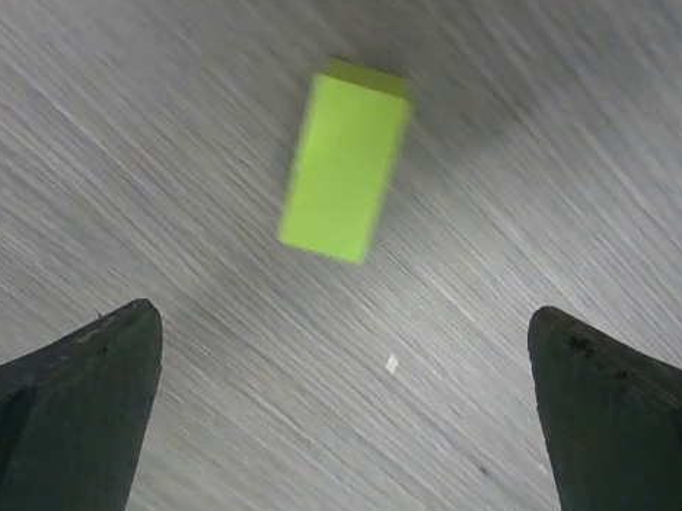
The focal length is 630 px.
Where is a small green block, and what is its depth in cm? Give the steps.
Position in the image: (344, 162)
Edges: (296, 147), (391, 174)
Apparent size = √((391 - 296)² + (174 - 147)²) = 99 px
True size ≈ 2.7 cm
Depth = focal length × true size / apparent size = 630 × 2.7 / 99 = 17.2 cm
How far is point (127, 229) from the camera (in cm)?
21.4
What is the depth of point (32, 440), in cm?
8.9
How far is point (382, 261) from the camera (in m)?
0.21
